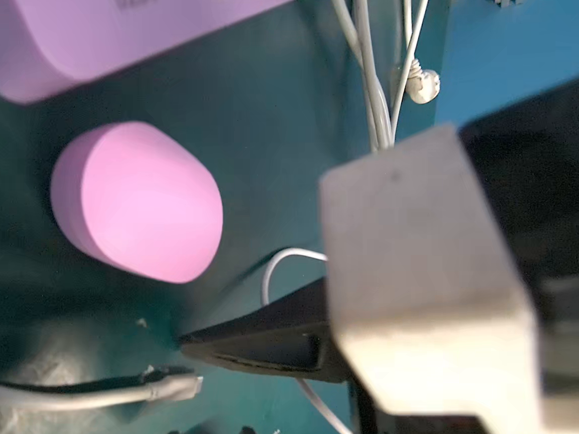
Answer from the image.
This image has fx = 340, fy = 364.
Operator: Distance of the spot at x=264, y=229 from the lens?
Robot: 197 mm.
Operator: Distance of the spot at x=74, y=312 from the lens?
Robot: 96 mm.
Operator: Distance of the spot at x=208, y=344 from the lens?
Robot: 123 mm.
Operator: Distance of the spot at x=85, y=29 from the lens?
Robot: 68 mm.
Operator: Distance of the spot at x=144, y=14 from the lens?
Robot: 82 mm.
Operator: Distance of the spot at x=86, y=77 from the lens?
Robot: 69 mm.
